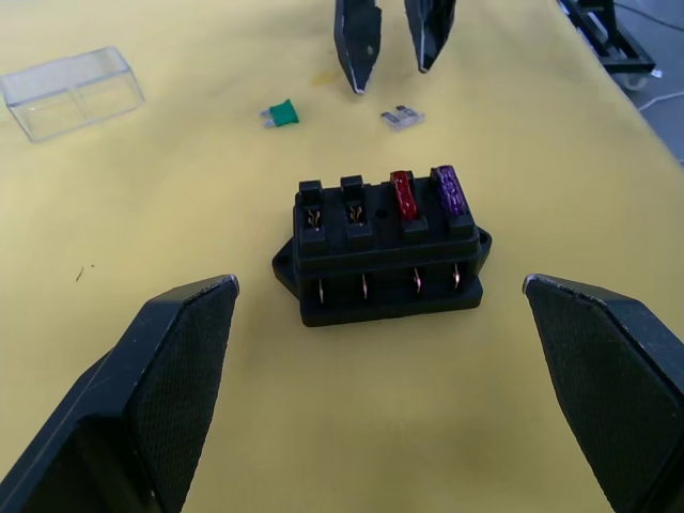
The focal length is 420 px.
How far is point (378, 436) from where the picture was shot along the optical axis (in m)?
0.120

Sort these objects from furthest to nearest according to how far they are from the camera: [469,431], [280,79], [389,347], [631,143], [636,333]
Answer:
[280,79] → [631,143] → [389,347] → [469,431] → [636,333]

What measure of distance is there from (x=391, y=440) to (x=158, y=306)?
0.078 metres

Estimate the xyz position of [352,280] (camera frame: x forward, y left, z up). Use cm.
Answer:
(14.0, -0.3, -0.9)

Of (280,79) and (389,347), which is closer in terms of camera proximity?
(389,347)

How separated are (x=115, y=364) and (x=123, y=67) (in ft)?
0.719

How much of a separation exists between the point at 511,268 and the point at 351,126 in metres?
0.109

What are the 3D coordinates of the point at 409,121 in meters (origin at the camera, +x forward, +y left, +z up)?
(0.217, -0.035, 0.068)

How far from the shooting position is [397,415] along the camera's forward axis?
124mm

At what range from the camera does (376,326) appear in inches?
5.75

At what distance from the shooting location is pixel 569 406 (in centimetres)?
8.4

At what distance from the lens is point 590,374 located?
7.6 cm

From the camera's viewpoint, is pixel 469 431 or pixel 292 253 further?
pixel 292 253

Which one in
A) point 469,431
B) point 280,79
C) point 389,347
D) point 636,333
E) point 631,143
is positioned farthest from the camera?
point 280,79

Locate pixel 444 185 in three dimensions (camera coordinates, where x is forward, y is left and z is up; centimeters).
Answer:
(13.7, -3.3, 2.2)

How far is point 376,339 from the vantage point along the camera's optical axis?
0.143 metres

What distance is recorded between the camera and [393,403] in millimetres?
127

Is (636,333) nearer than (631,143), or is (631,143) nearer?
(636,333)

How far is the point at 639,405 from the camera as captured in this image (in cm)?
6.4

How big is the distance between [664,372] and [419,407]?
2.93 inches

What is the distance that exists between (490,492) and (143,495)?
3.01 inches

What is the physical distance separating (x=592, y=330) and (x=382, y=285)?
7.5 cm

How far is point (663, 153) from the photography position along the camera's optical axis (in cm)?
19.5
